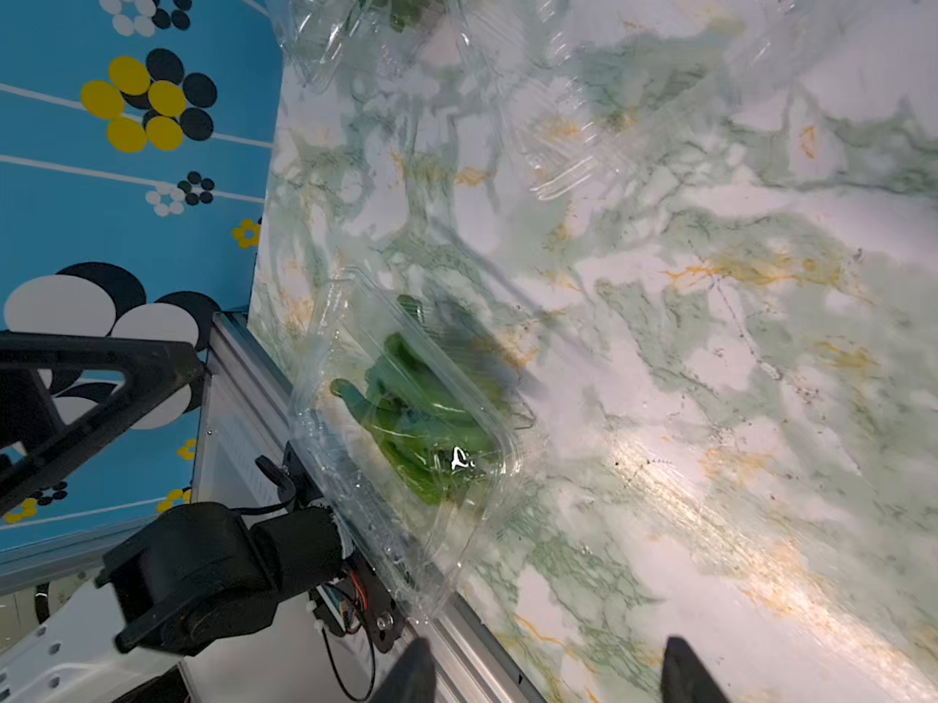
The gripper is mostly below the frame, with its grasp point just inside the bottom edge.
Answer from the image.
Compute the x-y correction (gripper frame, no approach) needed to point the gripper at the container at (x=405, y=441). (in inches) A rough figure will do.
left: 3, down: 3
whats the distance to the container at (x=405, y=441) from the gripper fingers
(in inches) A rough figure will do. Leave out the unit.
9
